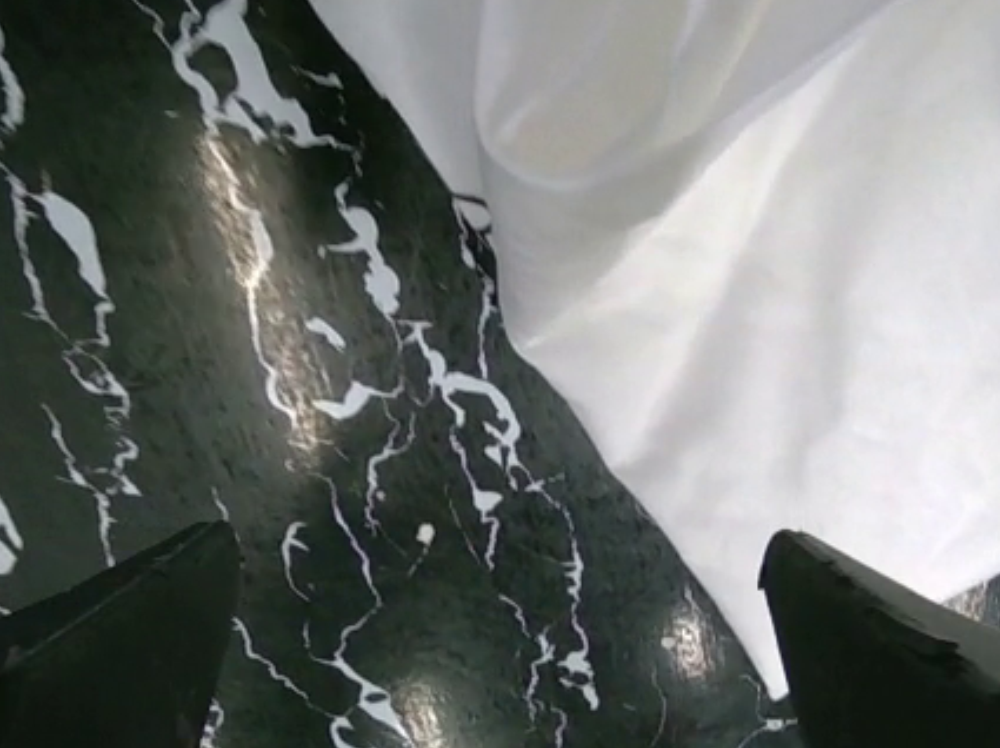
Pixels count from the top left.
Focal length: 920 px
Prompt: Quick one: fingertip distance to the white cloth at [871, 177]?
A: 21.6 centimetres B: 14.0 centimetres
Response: B

